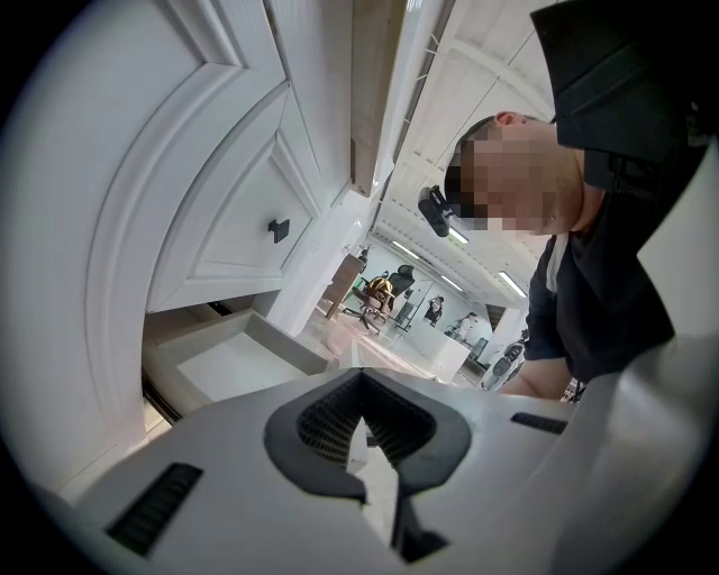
**Question:** Depth check: is the surface at <329, 206> in front of the surface at <422, 222> from the camera's point of view?
[A] Yes [B] No
**Answer:** [A]

**Question:** please estimate depth for the surface at <511, 246>
[A] 32 feet [B] 10 feet [C] 5 feet [D] 18 feet
**Answer:** [B]

**Question:** Which lies at a shorter distance from the camera: the surface at <504, 258> or the surface at <448, 316>?
[A] the surface at <504, 258> [B] the surface at <448, 316>
**Answer:** [A]

